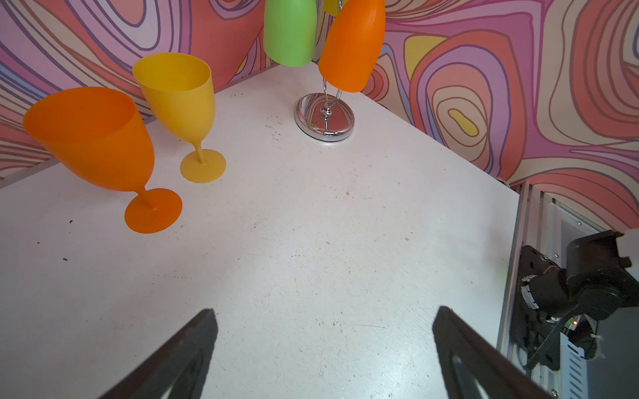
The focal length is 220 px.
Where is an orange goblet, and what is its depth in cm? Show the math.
Pixel: (85, 122)
Opposite edges: (87, 181), (142, 121)
Span in the image = √((142 − 87)² + (181 − 121)²) = 81 px
Physical span ≈ 8.1 cm
Distance = focal length × physical span ÷ span in the image = 220 × 8.1 ÷ 81 = 22.0 cm
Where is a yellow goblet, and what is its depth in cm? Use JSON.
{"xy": [171, 75], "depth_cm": 30.5}
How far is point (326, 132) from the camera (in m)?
0.504
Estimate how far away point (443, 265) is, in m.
0.399
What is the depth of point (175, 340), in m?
0.074
